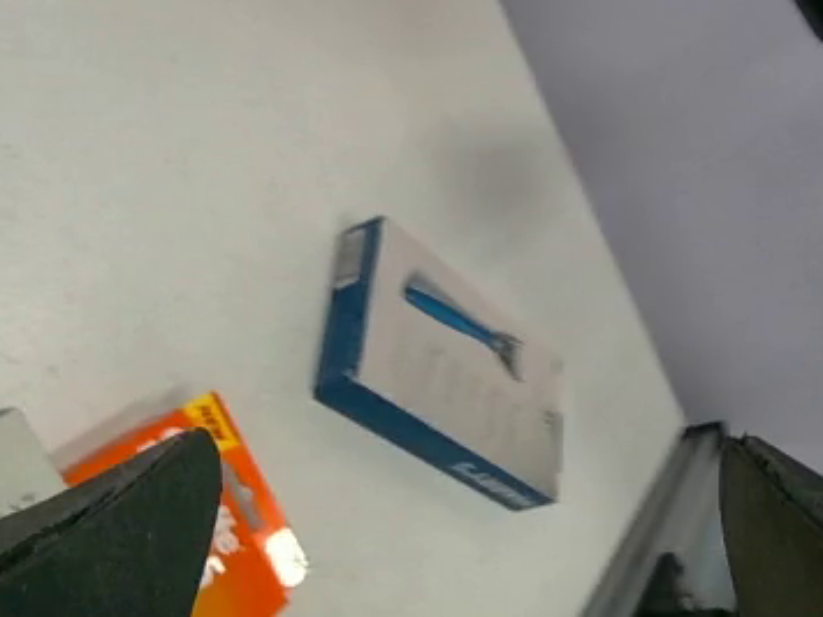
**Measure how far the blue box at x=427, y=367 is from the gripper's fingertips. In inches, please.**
14.7

